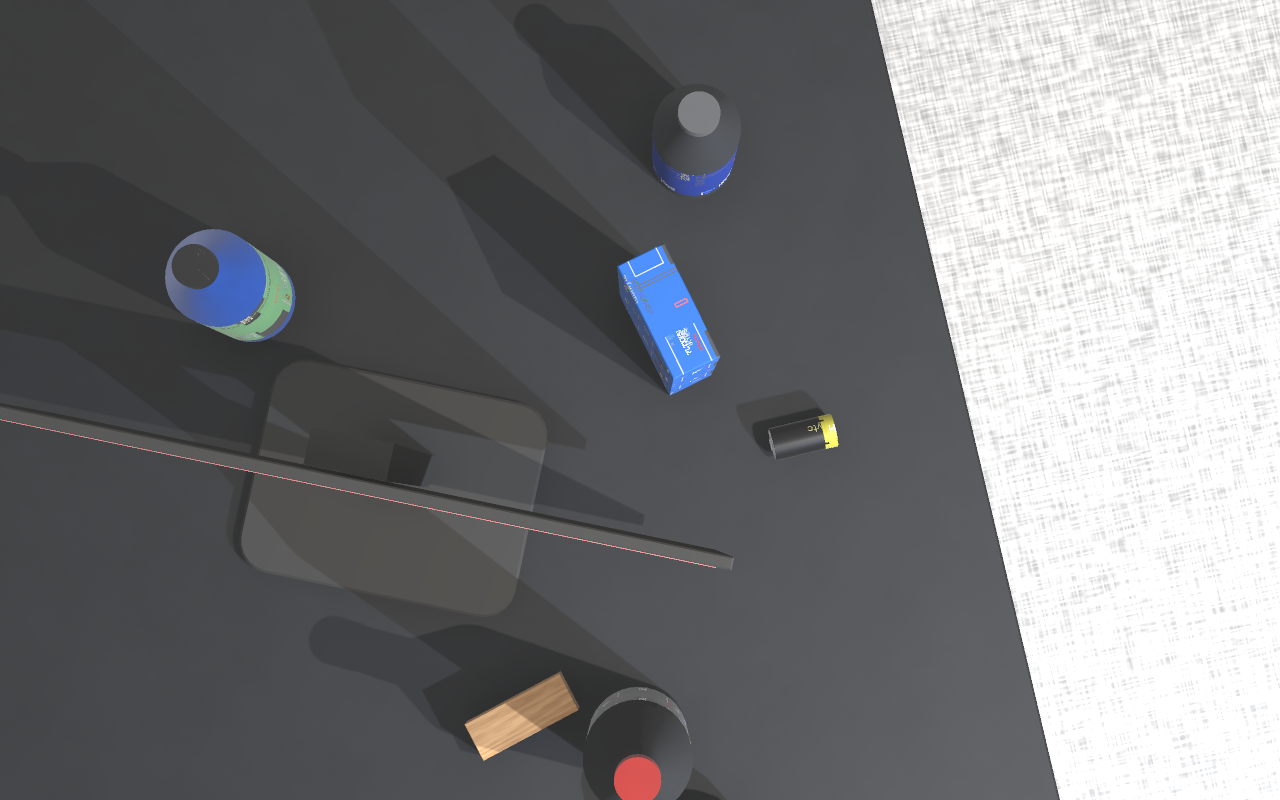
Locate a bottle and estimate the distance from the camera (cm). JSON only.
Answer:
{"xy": [638, 746], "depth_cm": 135.2}

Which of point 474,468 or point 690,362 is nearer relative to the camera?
point 690,362

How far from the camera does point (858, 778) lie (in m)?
1.59

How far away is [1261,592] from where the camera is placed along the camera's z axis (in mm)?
2237

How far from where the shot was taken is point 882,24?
2.27 metres

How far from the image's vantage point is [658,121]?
148.8 centimetres

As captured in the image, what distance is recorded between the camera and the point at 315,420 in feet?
5.25

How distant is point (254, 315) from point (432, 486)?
0.20m

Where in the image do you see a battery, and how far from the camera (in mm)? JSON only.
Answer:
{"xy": [803, 437], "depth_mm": 1583}

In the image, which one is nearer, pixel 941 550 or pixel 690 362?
pixel 690 362

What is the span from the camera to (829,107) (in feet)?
5.33

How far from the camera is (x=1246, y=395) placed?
2.25 m

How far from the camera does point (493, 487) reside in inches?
62.88

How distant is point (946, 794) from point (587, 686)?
0.29 m

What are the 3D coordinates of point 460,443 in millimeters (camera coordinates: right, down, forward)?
(-140, 34, 1599)

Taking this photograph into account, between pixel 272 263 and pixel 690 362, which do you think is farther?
pixel 272 263

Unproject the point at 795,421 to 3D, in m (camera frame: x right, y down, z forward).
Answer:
(0.122, 0.017, 1.610)

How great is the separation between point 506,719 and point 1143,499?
37.38 inches

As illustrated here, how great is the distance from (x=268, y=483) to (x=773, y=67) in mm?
516
